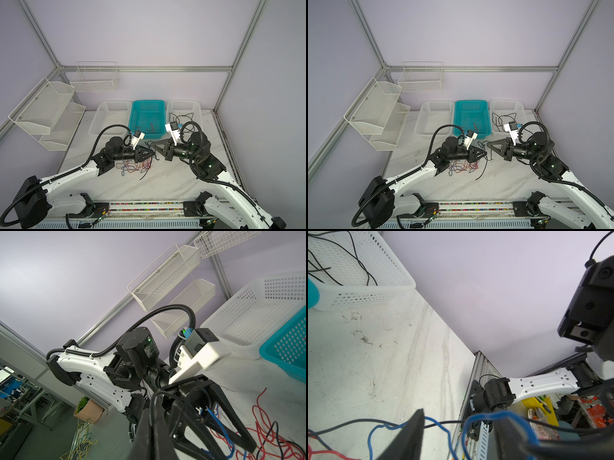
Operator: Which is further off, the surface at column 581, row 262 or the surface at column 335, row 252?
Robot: surface at column 581, row 262
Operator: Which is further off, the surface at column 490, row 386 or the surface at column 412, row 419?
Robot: surface at column 490, row 386
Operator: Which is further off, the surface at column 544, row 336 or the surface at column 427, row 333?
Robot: surface at column 544, row 336
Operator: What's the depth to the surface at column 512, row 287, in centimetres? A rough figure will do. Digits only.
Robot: 55
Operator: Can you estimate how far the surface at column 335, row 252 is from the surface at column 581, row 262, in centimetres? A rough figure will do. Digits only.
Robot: 80
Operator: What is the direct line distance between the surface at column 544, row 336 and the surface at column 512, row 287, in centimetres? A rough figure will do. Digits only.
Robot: 26
